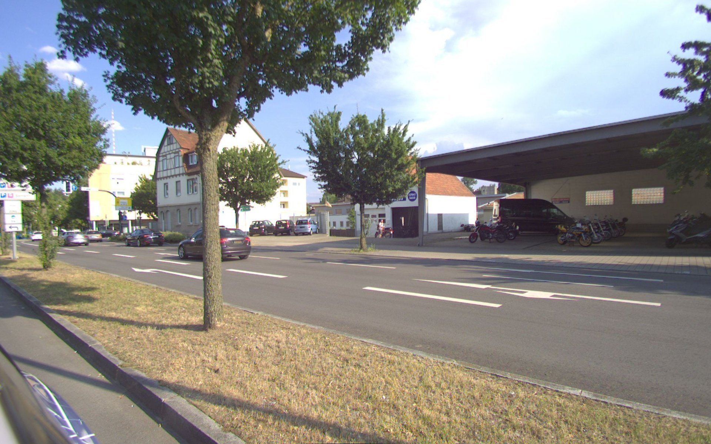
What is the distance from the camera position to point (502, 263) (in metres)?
13.1

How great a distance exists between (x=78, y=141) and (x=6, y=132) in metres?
1.66

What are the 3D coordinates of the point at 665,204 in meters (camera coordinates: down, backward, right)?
(-1.21, -28.51, 24.36)

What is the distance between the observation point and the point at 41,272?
453 inches

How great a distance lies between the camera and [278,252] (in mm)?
21252

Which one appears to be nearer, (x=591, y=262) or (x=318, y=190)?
(x=591, y=262)

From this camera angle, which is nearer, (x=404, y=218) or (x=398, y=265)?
(x=398, y=265)

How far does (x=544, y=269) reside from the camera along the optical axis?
37.4 ft

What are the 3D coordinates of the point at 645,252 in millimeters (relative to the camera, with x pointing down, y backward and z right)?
(1204, -14548, 11641)

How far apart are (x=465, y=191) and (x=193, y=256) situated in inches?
1210

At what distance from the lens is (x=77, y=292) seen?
7819 mm

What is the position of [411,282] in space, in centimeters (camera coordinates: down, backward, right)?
(151, -933, 155)

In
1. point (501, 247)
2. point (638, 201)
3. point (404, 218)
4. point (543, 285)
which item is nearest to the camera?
point (543, 285)

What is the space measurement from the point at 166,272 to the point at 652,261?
16.0m

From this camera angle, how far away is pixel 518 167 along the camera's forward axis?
24831mm

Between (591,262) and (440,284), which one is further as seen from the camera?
(591,262)

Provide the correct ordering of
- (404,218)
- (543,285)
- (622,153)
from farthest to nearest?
(404,218), (622,153), (543,285)

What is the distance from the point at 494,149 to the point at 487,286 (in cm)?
1150

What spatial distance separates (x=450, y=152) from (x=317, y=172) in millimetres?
7136

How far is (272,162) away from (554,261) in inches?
739

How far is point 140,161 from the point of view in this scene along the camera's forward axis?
71.0m

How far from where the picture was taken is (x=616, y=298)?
691 cm

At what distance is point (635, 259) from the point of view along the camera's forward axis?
1282cm
